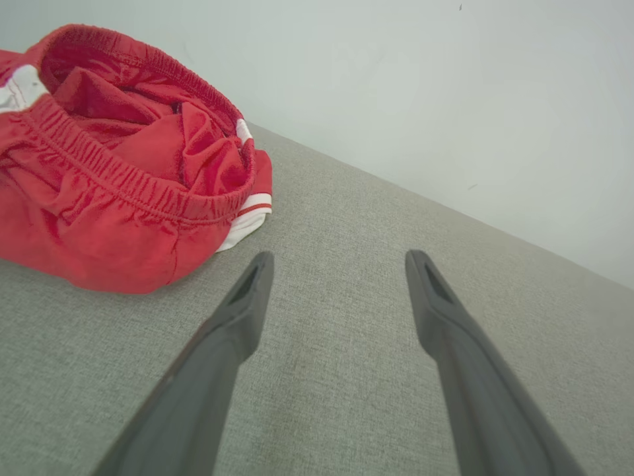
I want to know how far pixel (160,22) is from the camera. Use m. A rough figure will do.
That's 0.57 meters.
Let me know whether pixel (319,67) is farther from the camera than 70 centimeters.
no
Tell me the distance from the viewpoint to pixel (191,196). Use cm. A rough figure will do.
Its depth is about 18 centimeters.
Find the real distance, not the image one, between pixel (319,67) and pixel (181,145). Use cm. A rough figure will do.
About 43 centimeters apart.
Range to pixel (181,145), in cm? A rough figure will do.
The camera is 22 centimeters from pixel (181,145).
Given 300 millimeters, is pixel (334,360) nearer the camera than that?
yes
